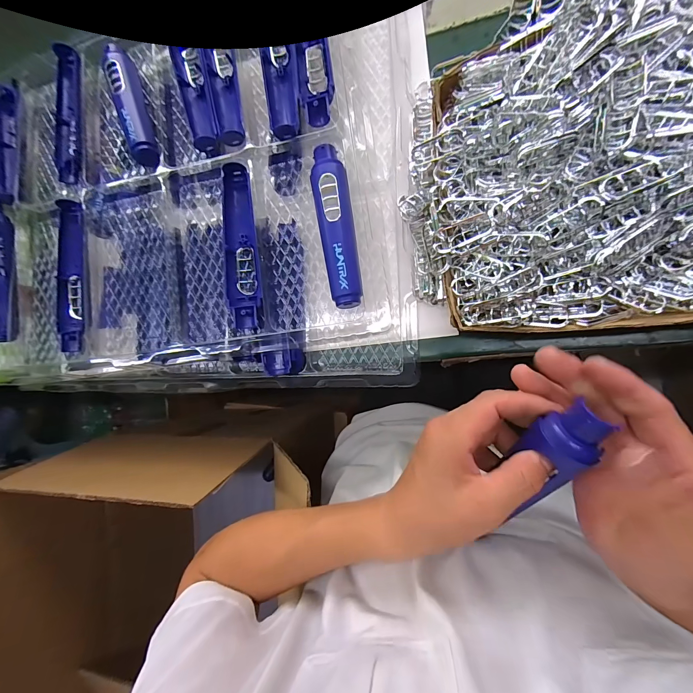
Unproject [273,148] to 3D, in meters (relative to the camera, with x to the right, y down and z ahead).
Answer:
(-0.082, -0.223, 0.368)

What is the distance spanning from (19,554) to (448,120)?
2.685ft

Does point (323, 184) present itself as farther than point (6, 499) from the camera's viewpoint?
No

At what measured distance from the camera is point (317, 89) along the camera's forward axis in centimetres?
35.2

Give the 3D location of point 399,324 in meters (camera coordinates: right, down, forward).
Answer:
(0.057, -0.023, 0.354)

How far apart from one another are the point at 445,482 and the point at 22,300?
0.53 meters

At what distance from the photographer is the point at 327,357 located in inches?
14.87

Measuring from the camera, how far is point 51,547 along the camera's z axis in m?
0.54

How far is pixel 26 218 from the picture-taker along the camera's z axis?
16.19 inches

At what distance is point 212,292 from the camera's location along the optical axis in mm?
371

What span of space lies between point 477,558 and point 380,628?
0.310ft

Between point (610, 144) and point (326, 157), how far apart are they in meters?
0.25

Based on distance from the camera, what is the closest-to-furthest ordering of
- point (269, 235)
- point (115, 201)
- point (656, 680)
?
point (656, 680)
point (269, 235)
point (115, 201)

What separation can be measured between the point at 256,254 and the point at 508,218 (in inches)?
9.68

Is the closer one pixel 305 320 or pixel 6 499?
pixel 305 320

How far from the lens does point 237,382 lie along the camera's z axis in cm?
39.4

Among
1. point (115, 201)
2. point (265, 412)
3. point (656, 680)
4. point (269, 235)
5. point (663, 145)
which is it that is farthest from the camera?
point (265, 412)

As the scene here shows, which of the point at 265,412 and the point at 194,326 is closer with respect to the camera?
the point at 194,326

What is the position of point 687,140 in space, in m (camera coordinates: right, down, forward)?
(0.251, -0.151, 0.241)

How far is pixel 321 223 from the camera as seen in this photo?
33.8cm

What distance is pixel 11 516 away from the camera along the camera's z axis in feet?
1.59

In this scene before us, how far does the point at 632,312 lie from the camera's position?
27.4 cm

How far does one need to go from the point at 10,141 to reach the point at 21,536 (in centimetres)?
56.1
